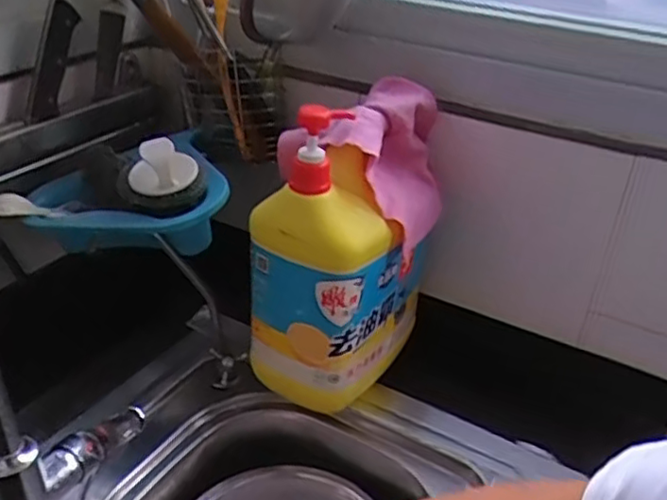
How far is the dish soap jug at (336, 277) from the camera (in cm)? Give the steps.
Endpoints: (324, 106), (328, 413)
Real size ≈ 31.3 cm
Size in the image = √((328 − 324)² + (413 − 106)²) = 307 px
Focal length ≈ 650 px
Depth = focal length × real size ÷ size in the image = 650 × 31.3 ÷ 307 = 66.3 cm
